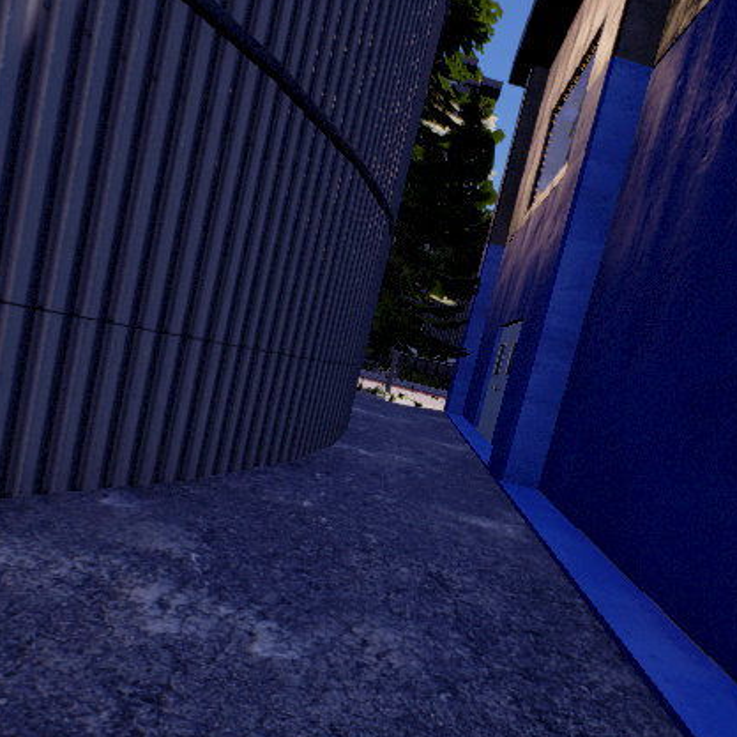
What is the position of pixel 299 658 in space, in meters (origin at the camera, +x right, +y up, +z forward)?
(-0.25, -1.08, 2.04)

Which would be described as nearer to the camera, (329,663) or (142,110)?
(329,663)

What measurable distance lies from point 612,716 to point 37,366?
3.13 m

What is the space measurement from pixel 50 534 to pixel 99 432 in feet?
2.68

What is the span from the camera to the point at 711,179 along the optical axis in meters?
4.21

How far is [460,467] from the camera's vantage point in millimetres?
7277

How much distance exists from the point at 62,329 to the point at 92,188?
730mm

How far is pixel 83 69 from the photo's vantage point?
3030 mm

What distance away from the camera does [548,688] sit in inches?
84.0

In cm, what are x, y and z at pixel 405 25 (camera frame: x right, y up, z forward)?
(40, 322, 578)

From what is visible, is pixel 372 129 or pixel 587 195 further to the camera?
pixel 587 195

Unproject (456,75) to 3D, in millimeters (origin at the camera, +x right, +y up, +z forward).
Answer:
(2553, 7971, 16408)

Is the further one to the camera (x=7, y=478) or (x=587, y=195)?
(x=587, y=195)

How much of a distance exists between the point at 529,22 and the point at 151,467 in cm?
1527

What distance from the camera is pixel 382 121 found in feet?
18.9

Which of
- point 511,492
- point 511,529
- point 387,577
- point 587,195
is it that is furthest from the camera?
point 587,195

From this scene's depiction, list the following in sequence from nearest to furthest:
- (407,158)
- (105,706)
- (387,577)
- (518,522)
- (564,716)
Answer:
(105,706) → (564,716) → (387,577) → (518,522) → (407,158)

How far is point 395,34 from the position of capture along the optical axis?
5.52m

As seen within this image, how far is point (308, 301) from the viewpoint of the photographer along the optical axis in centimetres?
507

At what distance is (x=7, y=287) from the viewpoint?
2.91 metres

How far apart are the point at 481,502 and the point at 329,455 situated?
1728 millimetres

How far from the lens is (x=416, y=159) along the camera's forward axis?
13.7 metres

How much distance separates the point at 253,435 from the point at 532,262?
8100mm
